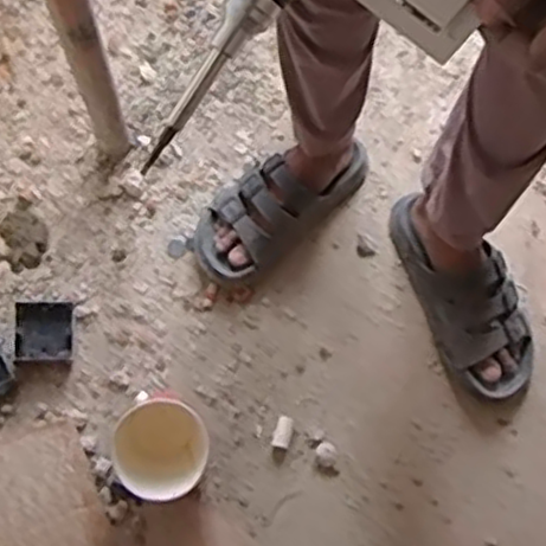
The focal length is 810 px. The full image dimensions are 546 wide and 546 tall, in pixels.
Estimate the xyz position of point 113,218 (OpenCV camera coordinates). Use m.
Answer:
(-0.212, -0.072, 1.065)

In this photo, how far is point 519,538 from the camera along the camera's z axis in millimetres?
1014

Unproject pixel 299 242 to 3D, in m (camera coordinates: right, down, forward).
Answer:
(0.034, -0.041, 1.080)

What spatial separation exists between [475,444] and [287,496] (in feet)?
0.78

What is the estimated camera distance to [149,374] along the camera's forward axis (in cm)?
101.4

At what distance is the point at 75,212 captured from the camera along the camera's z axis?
106.2 centimetres

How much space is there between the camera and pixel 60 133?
1089 mm

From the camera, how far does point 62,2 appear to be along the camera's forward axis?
723 millimetres

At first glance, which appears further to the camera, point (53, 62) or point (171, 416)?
point (53, 62)

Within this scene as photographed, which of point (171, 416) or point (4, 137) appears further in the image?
point (4, 137)

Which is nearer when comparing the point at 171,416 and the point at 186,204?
the point at 171,416

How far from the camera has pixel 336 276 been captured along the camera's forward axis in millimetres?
1078

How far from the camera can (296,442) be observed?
3.327 feet

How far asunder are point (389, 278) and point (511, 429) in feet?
0.76

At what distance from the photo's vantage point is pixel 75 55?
0.80m

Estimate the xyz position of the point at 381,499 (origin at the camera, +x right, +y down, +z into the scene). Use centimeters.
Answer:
(12.7, 26.6, 101.2)

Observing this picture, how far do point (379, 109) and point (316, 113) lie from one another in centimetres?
23.2

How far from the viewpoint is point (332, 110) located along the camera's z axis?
0.94 metres

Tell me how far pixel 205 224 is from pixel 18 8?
0.43 meters

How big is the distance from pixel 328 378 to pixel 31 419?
0.37 m
